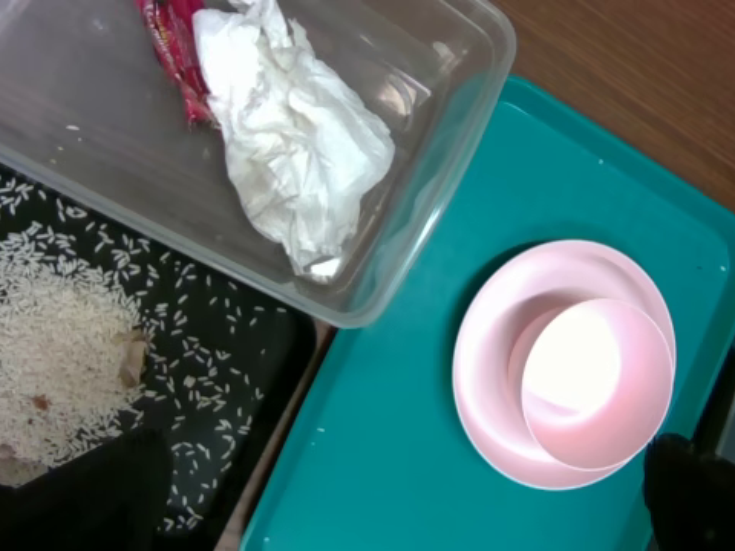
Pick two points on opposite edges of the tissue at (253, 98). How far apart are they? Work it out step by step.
Physical size ~ 14.0 cm
Edges: (195, 30), (357, 219)
Size in pixels = sqrt((357 - 195)**2 + (219 - 30)**2) = 249 px
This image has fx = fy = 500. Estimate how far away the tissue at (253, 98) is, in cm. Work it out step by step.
Depth = focal length * physical size / size in pixels = 500 * 14.0 / 249 = 28.1 cm
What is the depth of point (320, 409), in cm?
34.5
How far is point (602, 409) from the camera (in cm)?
39.3
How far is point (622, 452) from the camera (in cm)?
36.6
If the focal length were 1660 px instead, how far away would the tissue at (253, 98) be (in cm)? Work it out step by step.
Depth = focal length * physical size / size in pixels = 1660 * 14.0 / 249 = 93.3 cm
